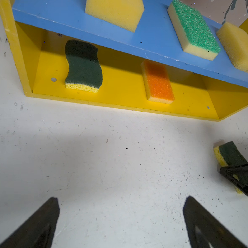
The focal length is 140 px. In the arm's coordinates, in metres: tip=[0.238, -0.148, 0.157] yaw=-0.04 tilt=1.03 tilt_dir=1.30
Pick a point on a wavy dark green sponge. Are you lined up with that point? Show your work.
Wavy dark green sponge: pixel (83, 65)
Where the gripper would land if it went straight down: (83, 208)
Error right in the picture: about -0.034 m
Error up in the picture: about 0.235 m
Picture right, in the arm's axes = (cos(yaw), sin(yaw)) = (cos(-0.04), sin(-0.04)) = (0.999, -0.040)
Picture up, in the arm's axes = (-sin(yaw), cos(yaw)) = (0.040, 0.999)
Move = error right * picture right + error up * picture up = -0.034 * (0.999, -0.040) + 0.235 * (0.040, 0.999) = (-0.025, 0.236) m
Target = tip + move = (0.238, -0.148) + (-0.025, 0.236) = (0.213, 0.088) m
Length of the move = sqrt((-0.025)^2 + 0.236^2) = 0.237 m
Lined up (within 0.02 m)? 0.237 >= 0.02, so no
